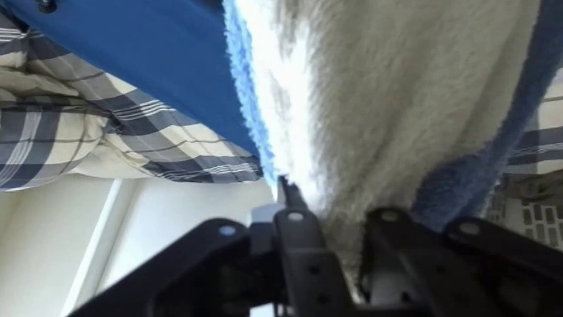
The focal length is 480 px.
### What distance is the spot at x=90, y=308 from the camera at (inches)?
4 inches

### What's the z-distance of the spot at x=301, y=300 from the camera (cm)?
9 centimetres

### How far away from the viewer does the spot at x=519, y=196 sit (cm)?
119 centimetres

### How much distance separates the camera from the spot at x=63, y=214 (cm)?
192 centimetres

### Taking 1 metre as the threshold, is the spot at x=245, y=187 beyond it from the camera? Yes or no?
Yes

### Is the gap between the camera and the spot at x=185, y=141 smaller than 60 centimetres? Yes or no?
No

